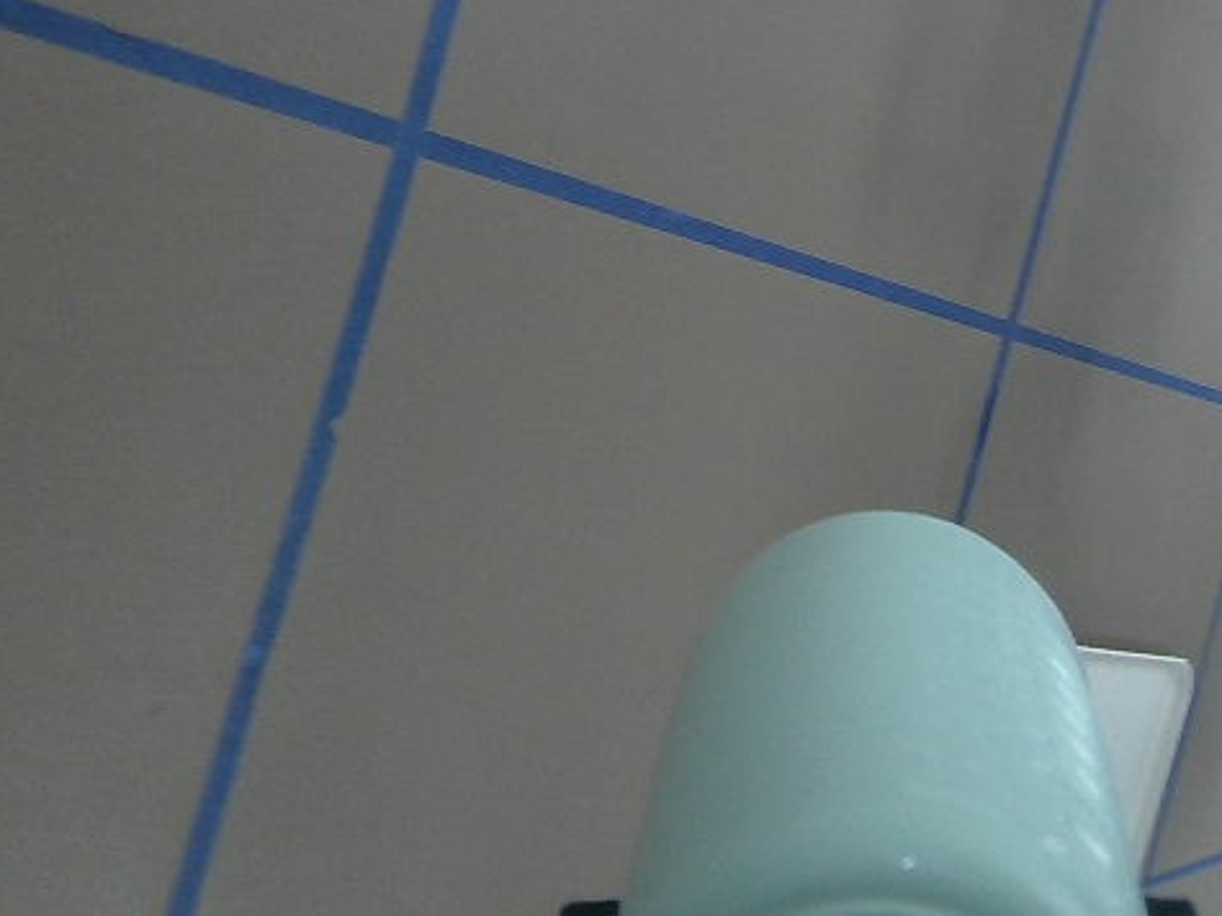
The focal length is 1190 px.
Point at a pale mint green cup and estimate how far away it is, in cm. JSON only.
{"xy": [883, 750], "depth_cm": 13.0}
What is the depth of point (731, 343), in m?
0.55
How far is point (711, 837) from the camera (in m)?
0.13
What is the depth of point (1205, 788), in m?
1.04
